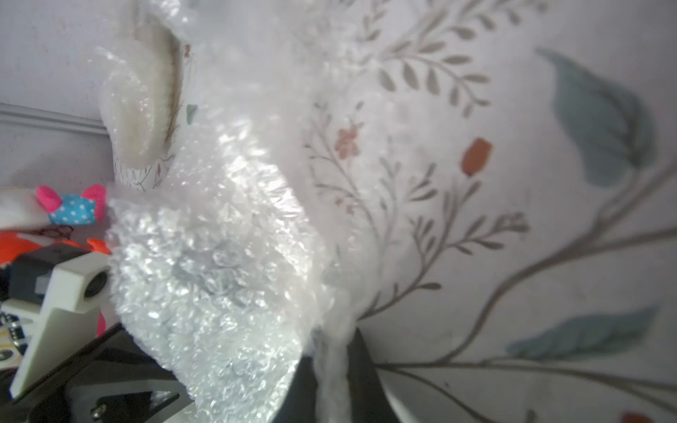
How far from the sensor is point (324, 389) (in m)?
0.07

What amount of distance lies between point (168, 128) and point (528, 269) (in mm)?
304

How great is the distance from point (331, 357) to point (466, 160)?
7.3cm

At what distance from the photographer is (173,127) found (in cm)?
25.1

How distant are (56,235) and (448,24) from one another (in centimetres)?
80.7

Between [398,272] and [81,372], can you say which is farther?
[81,372]

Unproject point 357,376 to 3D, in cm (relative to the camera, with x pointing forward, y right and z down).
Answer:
(6.9, 0.6, 4.6)

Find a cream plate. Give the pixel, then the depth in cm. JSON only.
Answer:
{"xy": [142, 105], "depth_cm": 22.0}

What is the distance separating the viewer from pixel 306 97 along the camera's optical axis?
0.369 feet

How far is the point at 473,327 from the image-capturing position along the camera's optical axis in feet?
0.23

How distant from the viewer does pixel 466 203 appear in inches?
2.73

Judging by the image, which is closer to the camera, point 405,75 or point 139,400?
point 405,75

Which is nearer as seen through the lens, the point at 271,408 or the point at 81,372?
the point at 271,408

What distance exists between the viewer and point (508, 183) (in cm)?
6.3

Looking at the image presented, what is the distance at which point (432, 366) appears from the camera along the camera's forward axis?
0.257 feet

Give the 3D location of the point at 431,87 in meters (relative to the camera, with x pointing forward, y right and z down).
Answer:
(0.075, 0.030, -0.035)

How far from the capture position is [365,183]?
9.3cm
